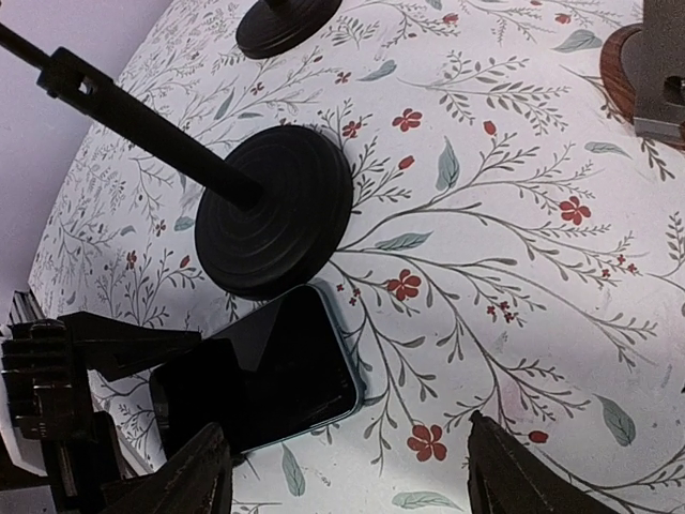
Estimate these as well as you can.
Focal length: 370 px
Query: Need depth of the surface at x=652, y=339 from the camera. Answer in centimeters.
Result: 11.1 cm
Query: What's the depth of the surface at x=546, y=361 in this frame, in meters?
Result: 0.131 m
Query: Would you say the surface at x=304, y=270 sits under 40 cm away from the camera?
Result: Yes
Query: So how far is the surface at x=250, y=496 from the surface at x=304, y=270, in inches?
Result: 5.2 in
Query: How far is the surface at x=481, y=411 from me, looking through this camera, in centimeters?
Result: 13.7 cm
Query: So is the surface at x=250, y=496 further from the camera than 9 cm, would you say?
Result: Yes
